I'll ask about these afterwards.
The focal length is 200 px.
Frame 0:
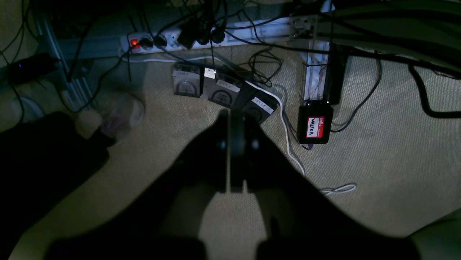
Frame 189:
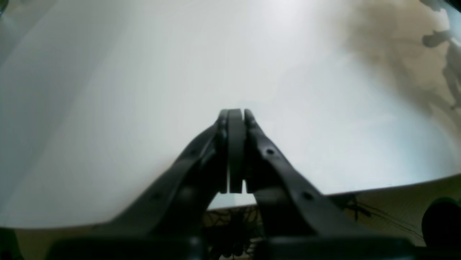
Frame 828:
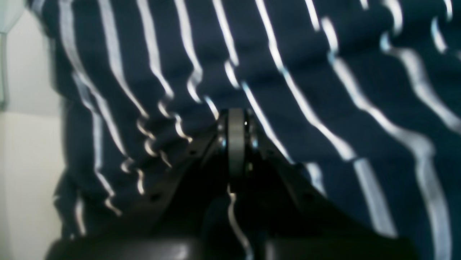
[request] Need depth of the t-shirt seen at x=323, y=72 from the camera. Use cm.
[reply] 12.6 cm
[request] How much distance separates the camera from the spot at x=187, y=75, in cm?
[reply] 14.8 cm
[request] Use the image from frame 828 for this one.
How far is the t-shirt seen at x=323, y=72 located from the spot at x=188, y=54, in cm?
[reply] 9.5 cm
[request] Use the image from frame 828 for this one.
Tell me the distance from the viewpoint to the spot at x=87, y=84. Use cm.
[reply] 16.6 cm
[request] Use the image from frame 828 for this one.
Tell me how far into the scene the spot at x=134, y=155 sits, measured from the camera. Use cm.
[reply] 16.0 cm
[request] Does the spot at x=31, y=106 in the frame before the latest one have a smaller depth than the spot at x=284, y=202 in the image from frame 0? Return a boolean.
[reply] false
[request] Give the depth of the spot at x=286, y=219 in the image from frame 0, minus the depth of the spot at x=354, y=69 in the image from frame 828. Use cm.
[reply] -5.7 cm
